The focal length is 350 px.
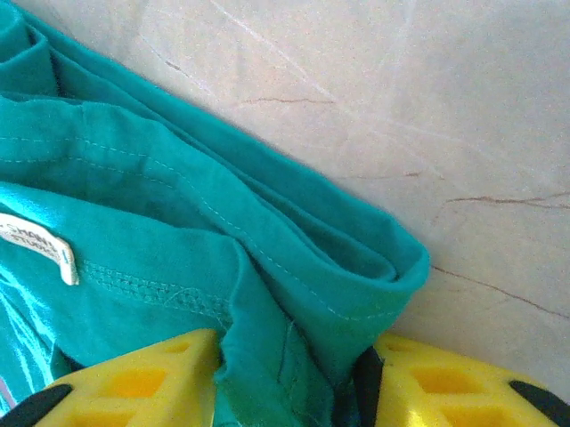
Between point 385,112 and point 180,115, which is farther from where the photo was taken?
point 180,115

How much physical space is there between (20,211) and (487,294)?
116 millimetres

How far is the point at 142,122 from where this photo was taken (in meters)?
0.091

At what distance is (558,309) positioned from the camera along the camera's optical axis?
0.217ft

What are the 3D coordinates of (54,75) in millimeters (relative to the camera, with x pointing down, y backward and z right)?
(-42, -105, -69)

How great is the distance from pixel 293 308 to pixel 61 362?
8.6cm

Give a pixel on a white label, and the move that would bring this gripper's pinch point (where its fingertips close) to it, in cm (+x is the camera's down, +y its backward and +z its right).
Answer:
(40, 245), offset (-2.6, -0.5, -7.0)

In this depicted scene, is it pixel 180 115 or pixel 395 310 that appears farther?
pixel 180 115

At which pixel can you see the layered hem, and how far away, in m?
(178, 231), 0.086 m

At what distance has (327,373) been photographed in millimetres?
81

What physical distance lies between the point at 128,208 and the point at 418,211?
7.5 centimetres

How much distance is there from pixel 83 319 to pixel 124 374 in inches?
1.62

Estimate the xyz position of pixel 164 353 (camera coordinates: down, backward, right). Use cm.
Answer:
(3.0, -7.5, -2.5)

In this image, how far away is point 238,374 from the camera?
69mm

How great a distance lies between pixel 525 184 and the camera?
0.063 meters

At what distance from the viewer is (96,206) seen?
0.089 metres

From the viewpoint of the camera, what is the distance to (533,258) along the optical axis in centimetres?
6.6

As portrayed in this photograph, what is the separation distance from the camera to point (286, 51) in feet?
0.254
